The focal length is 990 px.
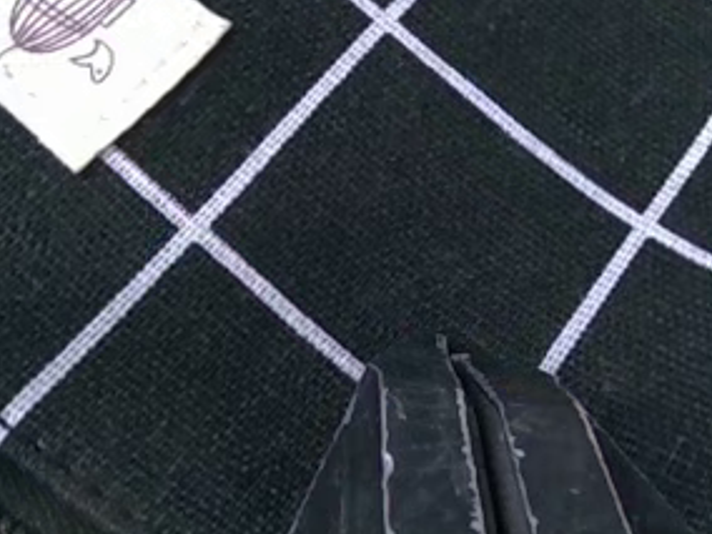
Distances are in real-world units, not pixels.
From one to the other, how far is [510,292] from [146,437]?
1.66 inches

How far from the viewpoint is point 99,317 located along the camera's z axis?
100 millimetres

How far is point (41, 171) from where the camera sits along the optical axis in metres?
0.106

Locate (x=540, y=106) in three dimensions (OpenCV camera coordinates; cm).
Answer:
(2.3, -2.0, 12.1)

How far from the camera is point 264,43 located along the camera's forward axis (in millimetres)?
118

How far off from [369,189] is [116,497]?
43 millimetres

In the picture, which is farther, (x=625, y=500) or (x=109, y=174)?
(x=109, y=174)

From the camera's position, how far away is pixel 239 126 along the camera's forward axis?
0.370ft

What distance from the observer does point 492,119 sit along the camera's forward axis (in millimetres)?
119

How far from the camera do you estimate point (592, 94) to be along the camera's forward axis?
0.123m

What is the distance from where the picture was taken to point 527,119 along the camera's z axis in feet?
0.394

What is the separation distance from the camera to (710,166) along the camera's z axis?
0.397 ft

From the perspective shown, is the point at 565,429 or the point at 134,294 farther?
the point at 134,294

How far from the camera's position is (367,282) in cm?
10.7

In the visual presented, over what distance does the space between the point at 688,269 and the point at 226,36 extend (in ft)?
0.199

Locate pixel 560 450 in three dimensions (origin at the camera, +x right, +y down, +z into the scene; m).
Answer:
(0.015, 0.013, 0.072)

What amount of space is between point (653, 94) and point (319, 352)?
0.184ft

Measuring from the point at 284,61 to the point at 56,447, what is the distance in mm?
52

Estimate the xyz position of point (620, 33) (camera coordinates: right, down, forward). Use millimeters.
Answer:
(34, -30, 128)
